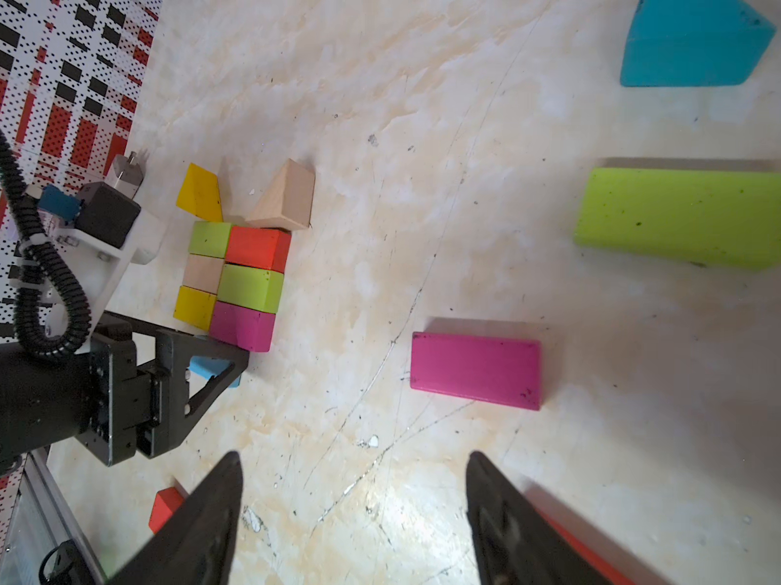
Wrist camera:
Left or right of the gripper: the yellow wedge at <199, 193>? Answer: left
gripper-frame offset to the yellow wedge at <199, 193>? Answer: left: 14.2 cm, up: 2.5 cm, forward: 24.8 cm
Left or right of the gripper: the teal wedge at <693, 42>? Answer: right
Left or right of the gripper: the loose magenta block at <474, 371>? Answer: right
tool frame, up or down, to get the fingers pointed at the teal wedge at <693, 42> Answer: up
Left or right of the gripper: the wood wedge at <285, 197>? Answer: left
